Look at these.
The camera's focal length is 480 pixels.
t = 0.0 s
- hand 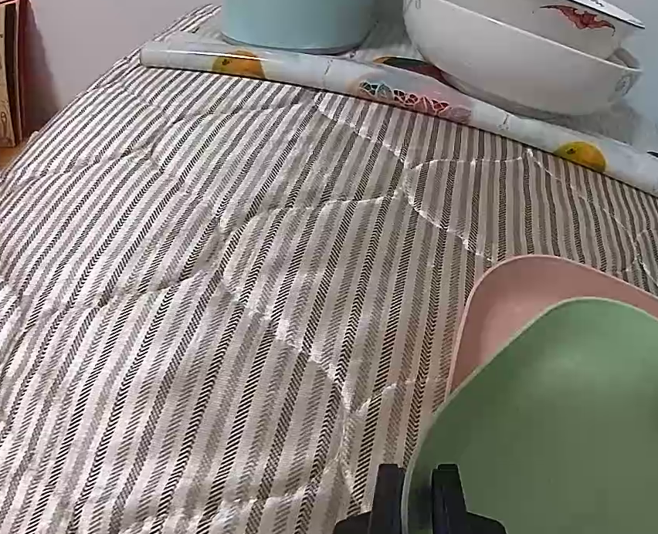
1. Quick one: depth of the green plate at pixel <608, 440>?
Depth: 136 millimeters.
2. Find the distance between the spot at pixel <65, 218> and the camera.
That's 224 millimeters.
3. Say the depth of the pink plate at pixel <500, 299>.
The depth is 187 millimeters.
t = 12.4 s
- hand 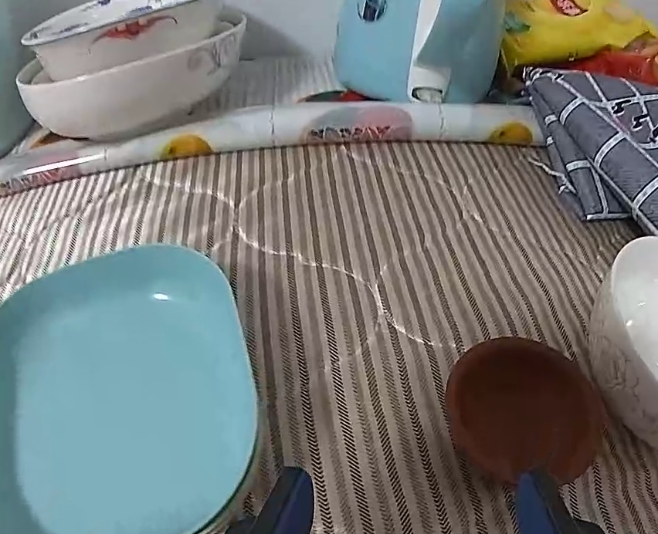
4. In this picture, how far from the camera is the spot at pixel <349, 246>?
About 276 millimeters.
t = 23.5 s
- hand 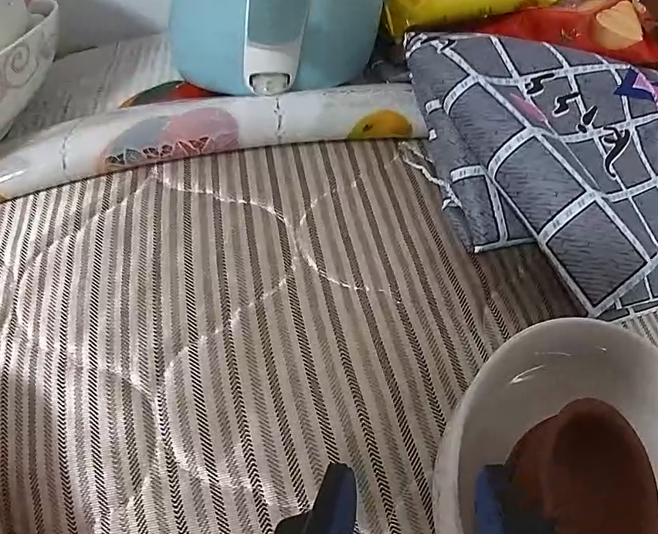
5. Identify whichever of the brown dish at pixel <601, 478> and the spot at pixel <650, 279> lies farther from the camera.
The spot at pixel <650, 279> is deeper.
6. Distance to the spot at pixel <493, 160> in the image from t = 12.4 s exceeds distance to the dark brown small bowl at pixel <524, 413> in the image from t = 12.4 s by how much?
That's about 156 millimeters.
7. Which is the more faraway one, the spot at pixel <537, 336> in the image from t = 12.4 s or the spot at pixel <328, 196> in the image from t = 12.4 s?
The spot at pixel <328, 196> in the image from t = 12.4 s is the farther one.
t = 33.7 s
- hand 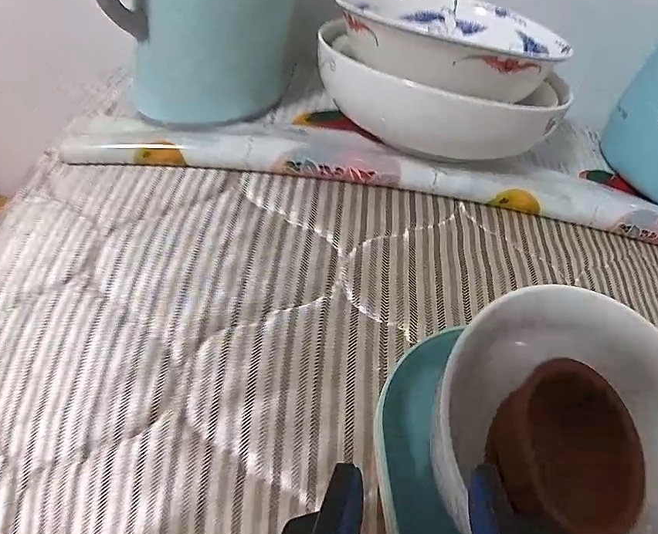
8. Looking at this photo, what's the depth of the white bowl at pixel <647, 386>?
Looks like 159 millimeters.
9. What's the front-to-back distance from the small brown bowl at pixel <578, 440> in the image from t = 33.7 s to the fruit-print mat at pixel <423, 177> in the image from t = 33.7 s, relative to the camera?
It's 163 millimeters deeper.
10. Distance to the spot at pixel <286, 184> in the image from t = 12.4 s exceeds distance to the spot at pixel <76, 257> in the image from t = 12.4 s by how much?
About 43 millimeters further away.
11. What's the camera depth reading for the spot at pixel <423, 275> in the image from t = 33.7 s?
273 millimeters, roughly.
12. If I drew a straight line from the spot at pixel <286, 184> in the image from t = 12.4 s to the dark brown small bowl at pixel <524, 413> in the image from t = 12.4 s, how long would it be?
That's roughly 206 millimeters.
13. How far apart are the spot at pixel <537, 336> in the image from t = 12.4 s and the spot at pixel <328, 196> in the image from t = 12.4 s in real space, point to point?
Straight line: 157 millimeters.
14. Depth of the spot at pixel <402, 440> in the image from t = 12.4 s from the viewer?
That's 196 millimeters.
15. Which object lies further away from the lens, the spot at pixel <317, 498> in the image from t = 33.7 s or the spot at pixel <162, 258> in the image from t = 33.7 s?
The spot at pixel <162, 258> in the image from t = 33.7 s is further.
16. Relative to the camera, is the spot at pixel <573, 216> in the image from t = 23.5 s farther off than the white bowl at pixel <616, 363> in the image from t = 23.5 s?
yes
